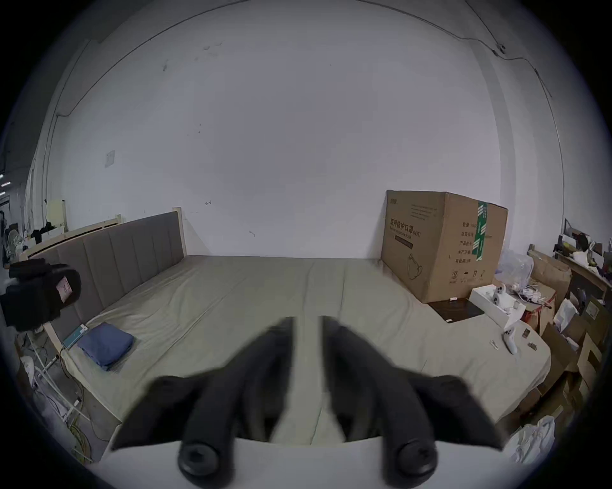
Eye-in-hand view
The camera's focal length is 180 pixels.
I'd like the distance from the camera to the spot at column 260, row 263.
1.119 metres
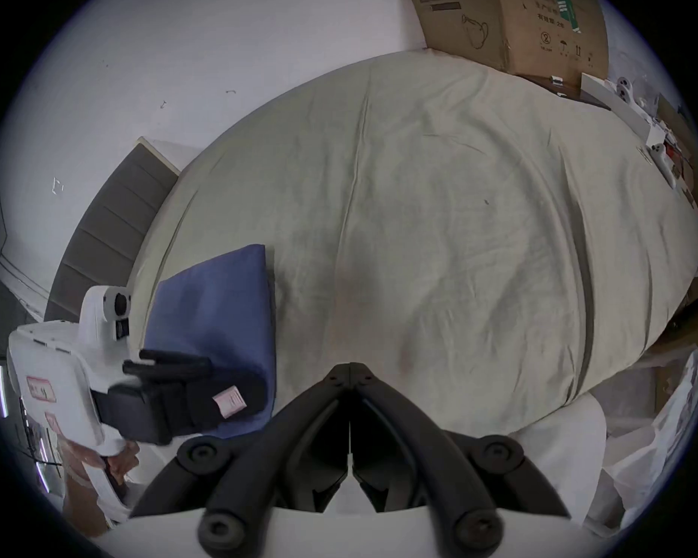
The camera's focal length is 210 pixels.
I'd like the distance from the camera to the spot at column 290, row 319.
0.184 metres
